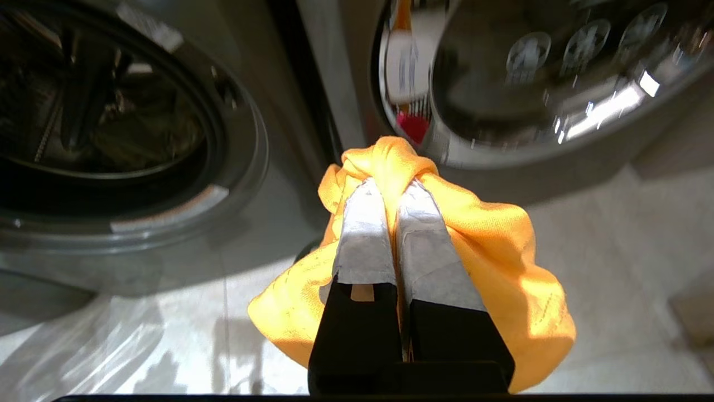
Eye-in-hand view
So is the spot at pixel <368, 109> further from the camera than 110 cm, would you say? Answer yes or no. no
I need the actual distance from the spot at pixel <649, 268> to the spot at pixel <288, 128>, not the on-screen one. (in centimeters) 90.6 cm
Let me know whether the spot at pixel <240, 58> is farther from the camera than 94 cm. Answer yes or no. no
